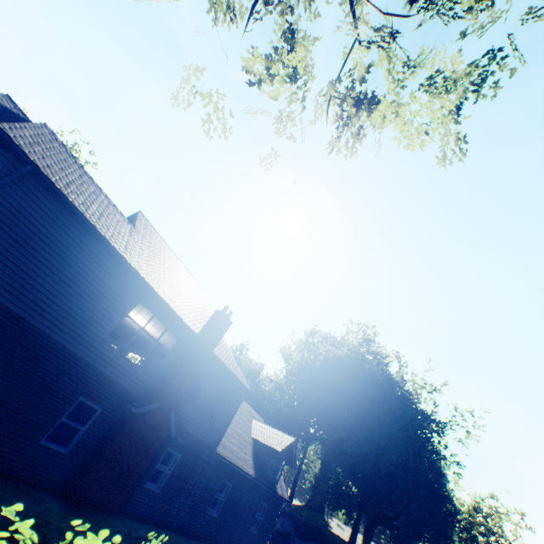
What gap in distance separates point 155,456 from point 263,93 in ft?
47.2

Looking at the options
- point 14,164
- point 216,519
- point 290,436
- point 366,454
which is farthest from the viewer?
point 366,454

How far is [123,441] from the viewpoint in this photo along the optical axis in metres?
10.3

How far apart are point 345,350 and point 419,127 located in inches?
1597

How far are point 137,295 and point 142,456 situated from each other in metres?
6.43

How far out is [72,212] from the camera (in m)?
9.11

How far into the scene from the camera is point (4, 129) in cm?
778

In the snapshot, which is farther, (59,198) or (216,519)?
(216,519)

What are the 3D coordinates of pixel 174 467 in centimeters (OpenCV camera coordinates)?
(-457, 917, 1278)

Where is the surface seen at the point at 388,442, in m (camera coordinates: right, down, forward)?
(14.36, 21.09, 33.66)

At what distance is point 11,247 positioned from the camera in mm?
8133

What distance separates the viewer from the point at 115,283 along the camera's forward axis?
1047 centimetres

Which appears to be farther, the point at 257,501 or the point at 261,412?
the point at 261,412

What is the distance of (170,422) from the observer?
11.8 m

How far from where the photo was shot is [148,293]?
11531mm

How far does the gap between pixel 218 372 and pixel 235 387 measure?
188 cm

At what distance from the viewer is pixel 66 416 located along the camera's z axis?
9539 mm

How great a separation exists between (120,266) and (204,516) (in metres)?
13.8

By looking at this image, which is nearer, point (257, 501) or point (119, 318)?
point (119, 318)

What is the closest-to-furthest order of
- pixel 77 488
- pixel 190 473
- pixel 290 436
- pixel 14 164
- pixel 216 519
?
pixel 14 164
pixel 77 488
pixel 190 473
pixel 216 519
pixel 290 436

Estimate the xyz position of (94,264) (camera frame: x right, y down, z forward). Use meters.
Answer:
(-6.45, -0.26, 9.90)

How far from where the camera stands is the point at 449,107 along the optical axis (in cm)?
329

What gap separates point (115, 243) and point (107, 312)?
8.62 feet
